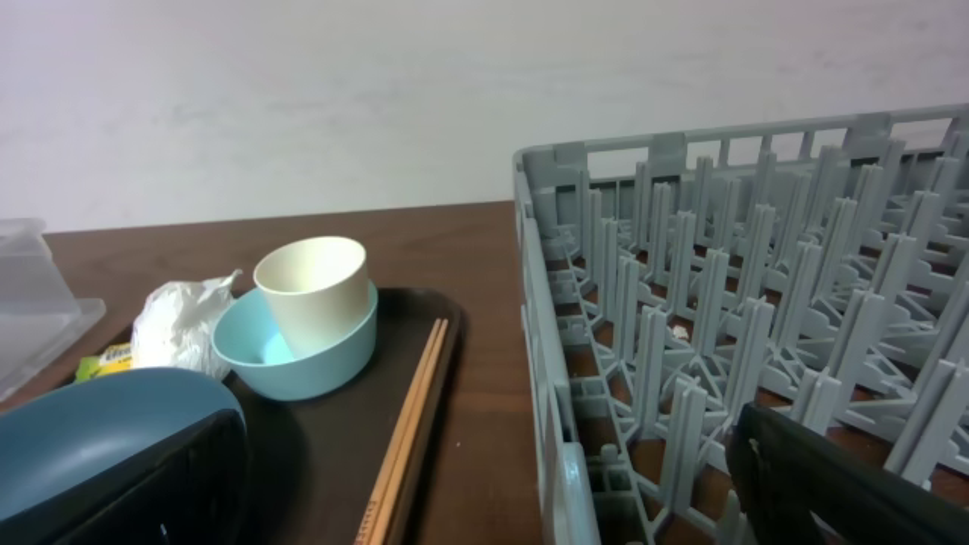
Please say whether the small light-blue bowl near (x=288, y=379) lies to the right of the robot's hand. no
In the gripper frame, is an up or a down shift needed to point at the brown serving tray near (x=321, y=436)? down
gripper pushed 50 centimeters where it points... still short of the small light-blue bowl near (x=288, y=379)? no
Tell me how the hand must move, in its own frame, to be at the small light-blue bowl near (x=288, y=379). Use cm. 12.8 left, 12.9 down, 19.2 forward
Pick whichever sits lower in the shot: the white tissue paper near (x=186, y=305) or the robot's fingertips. the robot's fingertips
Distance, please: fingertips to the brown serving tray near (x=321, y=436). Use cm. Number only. 25.4
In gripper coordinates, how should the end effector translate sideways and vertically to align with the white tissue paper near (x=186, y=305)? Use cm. 23.0 left, 11.1 down
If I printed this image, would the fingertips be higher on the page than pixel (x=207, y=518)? yes
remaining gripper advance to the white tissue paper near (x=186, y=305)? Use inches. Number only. 10.3
